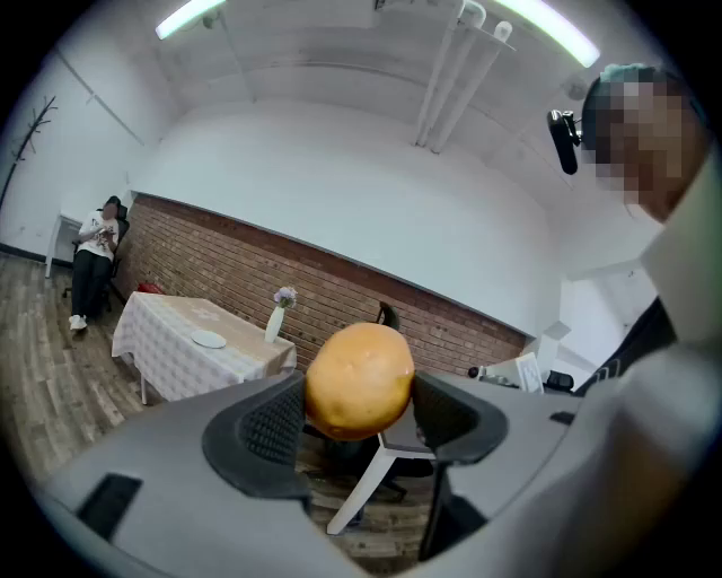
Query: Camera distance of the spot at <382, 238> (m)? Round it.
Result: Looks like 1.23 metres.
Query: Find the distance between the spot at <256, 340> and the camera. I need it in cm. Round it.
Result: About 84 centimetres from the camera.
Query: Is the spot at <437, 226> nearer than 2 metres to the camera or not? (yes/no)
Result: yes
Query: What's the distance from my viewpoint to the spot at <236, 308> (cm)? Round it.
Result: 120 centimetres, roughly.
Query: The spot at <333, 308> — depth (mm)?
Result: 1275 millimetres from the camera.
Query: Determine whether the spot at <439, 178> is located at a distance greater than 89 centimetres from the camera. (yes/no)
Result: yes
